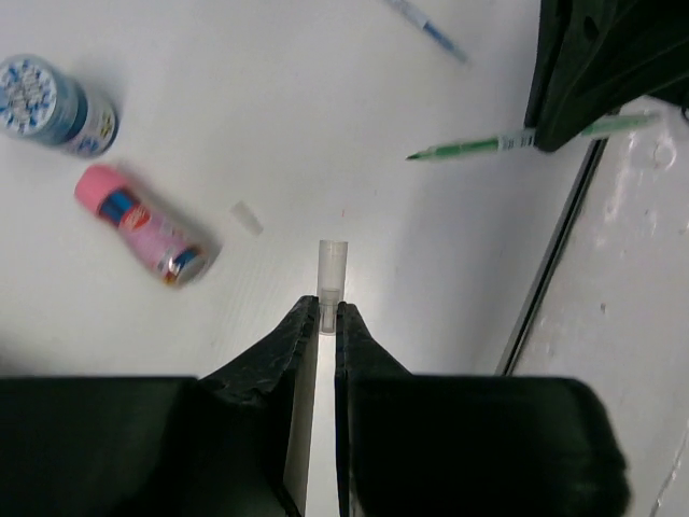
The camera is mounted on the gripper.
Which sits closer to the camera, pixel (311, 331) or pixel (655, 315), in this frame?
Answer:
Pixel (311, 331)
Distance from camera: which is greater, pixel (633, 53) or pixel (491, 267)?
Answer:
Pixel (491, 267)
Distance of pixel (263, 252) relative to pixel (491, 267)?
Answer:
Approximately 0.198 m
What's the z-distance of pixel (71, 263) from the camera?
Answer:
Approximately 0.397 m
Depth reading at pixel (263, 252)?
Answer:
Approximately 0.377 m
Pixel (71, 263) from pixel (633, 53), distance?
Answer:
Approximately 0.446 m
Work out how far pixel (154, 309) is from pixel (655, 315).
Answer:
Approximately 0.430 m
